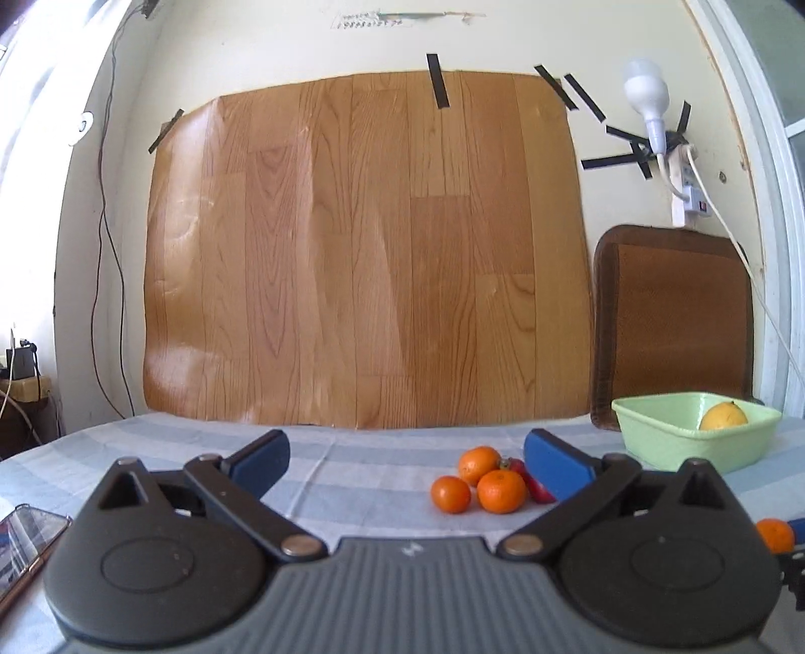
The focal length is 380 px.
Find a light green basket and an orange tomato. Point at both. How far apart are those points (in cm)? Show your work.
Light green basket: at (658, 425), depth ~ 28.7 cm
Orange tomato: at (451, 493), depth ~ 26.5 cm
Offset across the image ~ 20.1 cm
Depth offset = 28.7 - 26.5 = 2.2 cm
Distance = sqrt(offset across the image**2 + depth offset**2) = sqrt(20.1**2 + 2.2**2) = 20.2 cm
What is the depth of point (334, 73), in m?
0.513
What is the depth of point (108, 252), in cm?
53.9
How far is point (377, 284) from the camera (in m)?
0.543
